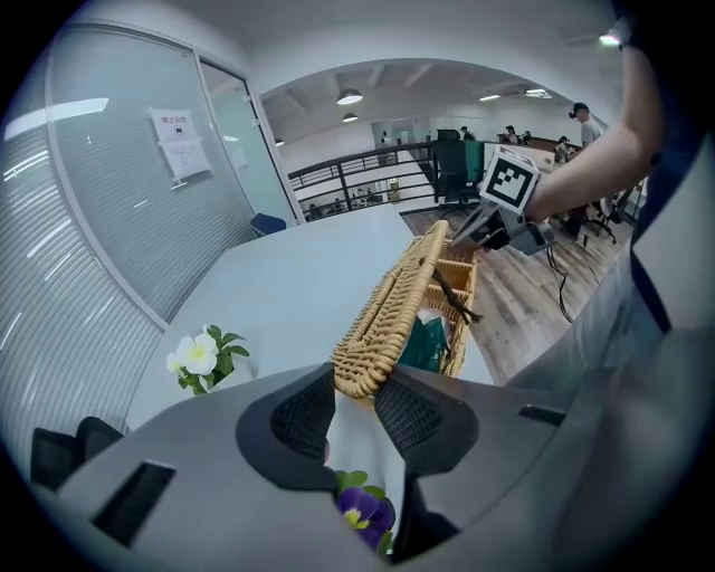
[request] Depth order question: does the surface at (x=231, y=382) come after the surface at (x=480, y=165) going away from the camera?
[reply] Nope.
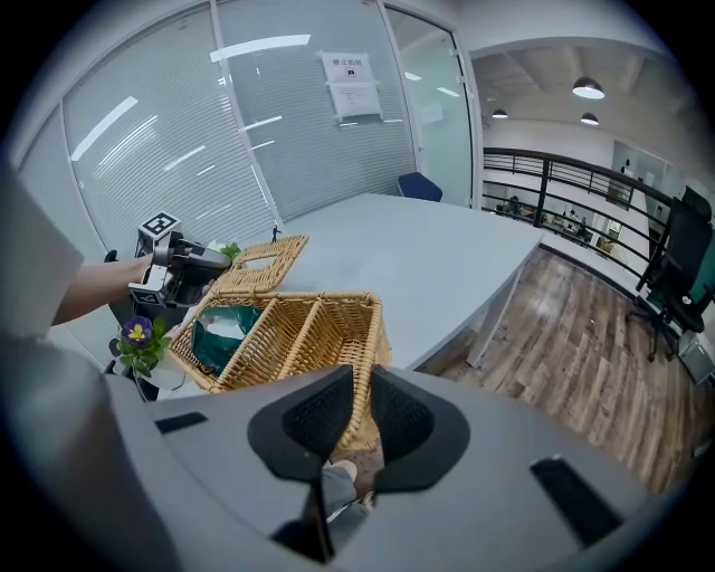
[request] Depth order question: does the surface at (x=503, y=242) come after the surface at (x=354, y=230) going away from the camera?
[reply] Nope.
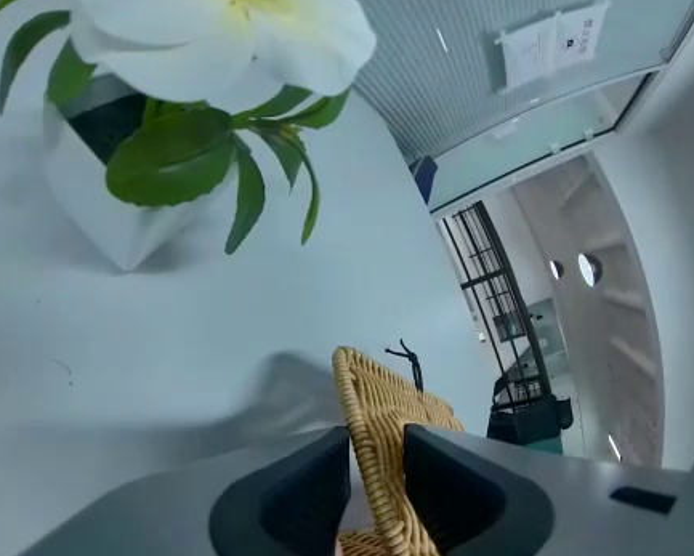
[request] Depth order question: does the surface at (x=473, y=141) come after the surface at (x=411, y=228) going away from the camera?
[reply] Yep.
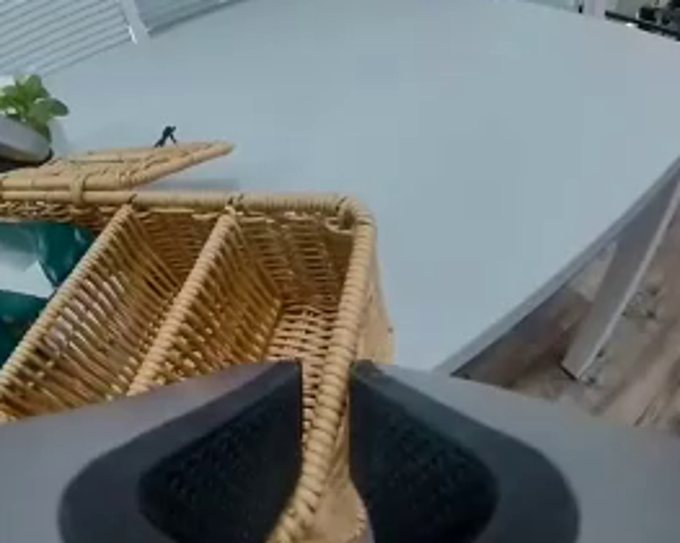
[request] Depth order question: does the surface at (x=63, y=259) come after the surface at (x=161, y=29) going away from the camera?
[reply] Nope.
